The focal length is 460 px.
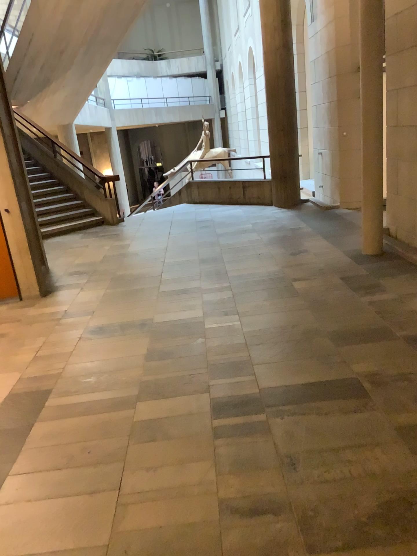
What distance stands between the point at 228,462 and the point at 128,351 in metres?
1.54

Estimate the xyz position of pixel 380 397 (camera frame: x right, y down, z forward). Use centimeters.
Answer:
(96, 70, 258)

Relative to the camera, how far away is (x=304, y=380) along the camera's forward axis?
286 centimetres

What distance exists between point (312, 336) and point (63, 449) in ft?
6.16

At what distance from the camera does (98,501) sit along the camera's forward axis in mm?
2082

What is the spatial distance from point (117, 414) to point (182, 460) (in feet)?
2.05

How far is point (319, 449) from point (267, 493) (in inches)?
14.8

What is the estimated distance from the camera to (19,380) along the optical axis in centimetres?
331

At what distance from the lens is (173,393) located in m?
2.90

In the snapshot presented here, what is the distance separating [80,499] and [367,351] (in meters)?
1.99

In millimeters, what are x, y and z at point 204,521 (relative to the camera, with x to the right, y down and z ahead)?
(-14, 1029, 1909)

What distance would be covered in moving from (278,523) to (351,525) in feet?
0.94

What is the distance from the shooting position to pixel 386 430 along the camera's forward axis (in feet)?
7.60

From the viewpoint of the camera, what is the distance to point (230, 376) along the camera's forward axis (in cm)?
303

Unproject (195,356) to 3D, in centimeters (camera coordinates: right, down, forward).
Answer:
(-9, 61, 336)

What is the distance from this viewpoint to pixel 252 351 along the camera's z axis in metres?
3.31

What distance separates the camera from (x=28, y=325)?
436cm

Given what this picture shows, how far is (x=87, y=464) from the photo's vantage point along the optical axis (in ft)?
7.67
